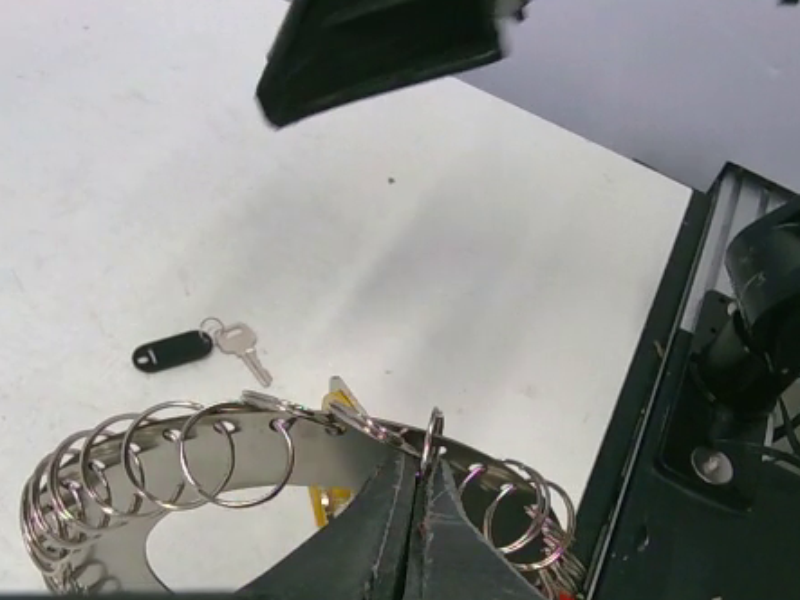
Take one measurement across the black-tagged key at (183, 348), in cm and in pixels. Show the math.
Physical size ≈ 4.8 cm
Edge pixels: (134, 363), (212, 340)
Apparent size = √((212 - 134)² + (363 - 340)²) = 81 px
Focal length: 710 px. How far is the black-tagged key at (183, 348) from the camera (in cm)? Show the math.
Distance from the camera = focal length × physical size / apparent size = 710 × 4.8 / 81 = 42.1 cm
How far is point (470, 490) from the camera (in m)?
0.154
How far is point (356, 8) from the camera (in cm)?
22.2
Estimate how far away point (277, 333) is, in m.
0.473
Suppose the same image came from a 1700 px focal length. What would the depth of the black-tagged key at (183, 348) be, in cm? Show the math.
Distance from the camera = focal length × physical size / apparent size = 1700 × 4.8 / 81 = 100.7 cm
